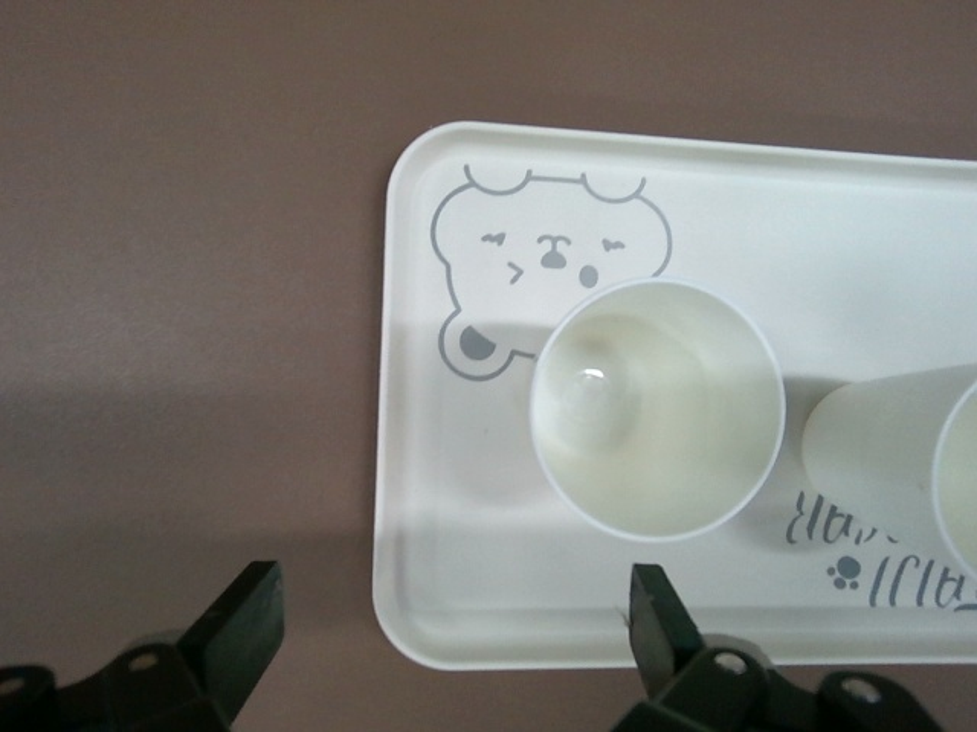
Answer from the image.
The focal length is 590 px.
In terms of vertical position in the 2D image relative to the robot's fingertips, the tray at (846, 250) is further up.
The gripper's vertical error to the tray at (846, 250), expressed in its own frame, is 4.2 inches up.
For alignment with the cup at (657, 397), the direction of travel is right.
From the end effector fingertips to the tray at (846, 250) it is 9.0 inches.
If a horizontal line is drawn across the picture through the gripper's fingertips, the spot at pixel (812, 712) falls below it.
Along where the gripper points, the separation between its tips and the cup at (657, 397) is 3.7 inches.
